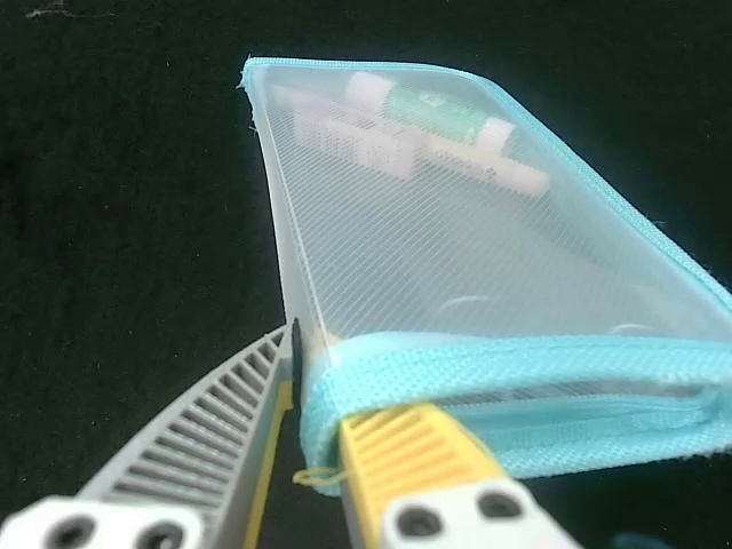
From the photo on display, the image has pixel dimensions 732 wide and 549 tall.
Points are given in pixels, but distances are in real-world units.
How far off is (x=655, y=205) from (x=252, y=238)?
216mm

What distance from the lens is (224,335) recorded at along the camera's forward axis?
0.799 ft

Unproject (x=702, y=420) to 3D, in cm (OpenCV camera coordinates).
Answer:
(9.8, 4.3, 14.6)

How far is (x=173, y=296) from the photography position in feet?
0.803

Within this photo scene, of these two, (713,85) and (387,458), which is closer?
(387,458)

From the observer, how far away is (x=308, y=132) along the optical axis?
25.1cm

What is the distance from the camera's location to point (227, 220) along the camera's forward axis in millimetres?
255

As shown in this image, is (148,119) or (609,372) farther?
(148,119)

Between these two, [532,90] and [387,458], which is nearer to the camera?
[387,458]

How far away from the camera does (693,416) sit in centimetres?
14.6

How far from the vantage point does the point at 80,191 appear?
25.1 centimetres

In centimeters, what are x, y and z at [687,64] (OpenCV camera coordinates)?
(19.5, -11.9, 30.4)

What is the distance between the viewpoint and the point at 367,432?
99 mm

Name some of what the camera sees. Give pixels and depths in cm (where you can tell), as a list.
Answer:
- green-banded tube [440,114]: 26.9 cm
- clear mesh pouch [458,262]
- white block [355,142]: 25.4 cm

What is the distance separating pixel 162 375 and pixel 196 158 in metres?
0.107

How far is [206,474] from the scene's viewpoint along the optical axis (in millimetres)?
86

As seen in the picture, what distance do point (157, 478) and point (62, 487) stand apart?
0.178 metres
